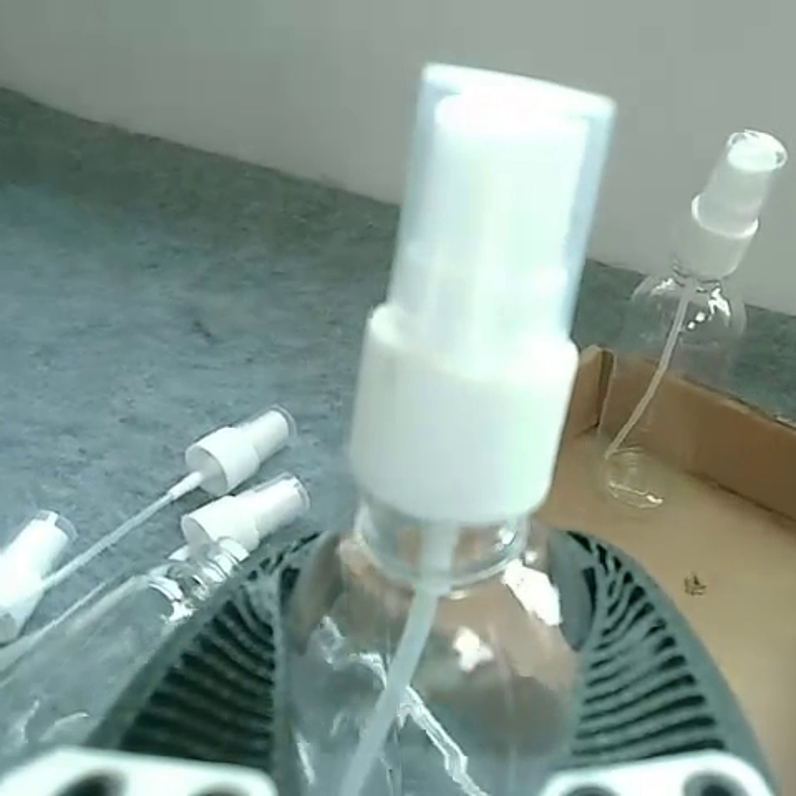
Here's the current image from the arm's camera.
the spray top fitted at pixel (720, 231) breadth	1.8 cm.
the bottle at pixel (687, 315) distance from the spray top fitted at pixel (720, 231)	3.3 cm.
